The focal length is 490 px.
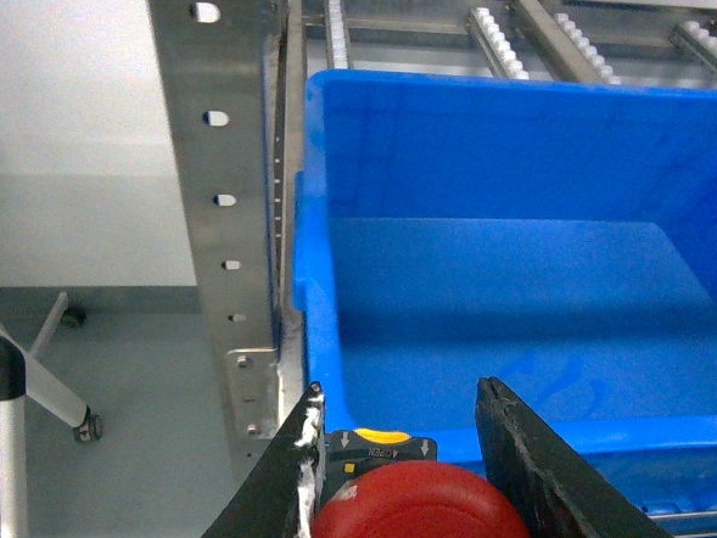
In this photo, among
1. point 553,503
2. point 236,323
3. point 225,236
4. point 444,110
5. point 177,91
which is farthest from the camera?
point 444,110

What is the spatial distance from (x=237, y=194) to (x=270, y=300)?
0.095m

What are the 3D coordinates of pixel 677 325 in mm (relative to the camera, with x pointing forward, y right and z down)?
(481, 314, 56)

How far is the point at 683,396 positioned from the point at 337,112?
39.2cm

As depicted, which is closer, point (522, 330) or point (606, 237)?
point (522, 330)

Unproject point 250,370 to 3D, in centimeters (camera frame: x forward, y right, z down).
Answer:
(39.5, -8.7, 8.2)

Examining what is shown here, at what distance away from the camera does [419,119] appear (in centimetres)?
43.6

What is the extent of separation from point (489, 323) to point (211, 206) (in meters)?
0.281

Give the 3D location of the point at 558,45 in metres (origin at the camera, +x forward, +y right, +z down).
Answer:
(0.866, 0.345, -0.387)

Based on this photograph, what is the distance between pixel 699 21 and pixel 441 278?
1030 mm

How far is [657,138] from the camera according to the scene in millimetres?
475

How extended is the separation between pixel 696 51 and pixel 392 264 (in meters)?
0.942

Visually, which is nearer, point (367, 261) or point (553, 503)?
point (553, 503)

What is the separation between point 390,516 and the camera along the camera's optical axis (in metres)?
0.064

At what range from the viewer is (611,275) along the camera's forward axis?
512mm

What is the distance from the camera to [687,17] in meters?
1.074

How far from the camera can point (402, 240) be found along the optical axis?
1.669 ft

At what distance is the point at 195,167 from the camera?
28.1cm

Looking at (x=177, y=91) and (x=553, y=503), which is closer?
(x=553, y=503)

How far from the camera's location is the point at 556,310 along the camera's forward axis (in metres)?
0.478

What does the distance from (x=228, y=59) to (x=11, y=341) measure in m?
0.783

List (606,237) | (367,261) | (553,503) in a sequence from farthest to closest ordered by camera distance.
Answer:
(606,237)
(367,261)
(553,503)

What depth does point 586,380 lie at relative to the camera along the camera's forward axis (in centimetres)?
43.2
